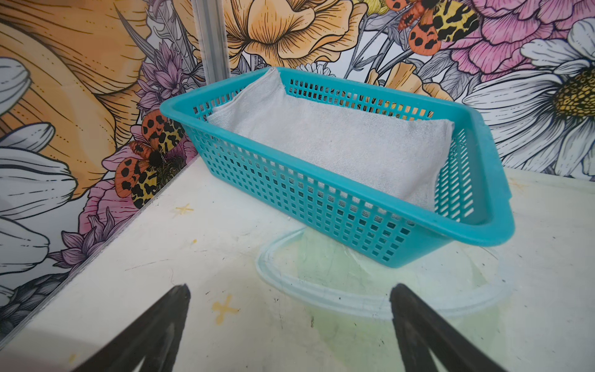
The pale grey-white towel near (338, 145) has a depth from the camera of 32.2 centimeters.
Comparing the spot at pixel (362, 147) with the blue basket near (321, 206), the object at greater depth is the spot at pixel (362, 147).
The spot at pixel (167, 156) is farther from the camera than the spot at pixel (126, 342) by 29.8 centimeters.
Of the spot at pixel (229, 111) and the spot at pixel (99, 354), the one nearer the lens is the spot at pixel (99, 354).
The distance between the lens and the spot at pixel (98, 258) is 21.8 centimeters.
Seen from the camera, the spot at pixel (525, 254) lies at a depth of 24.4 centimeters.
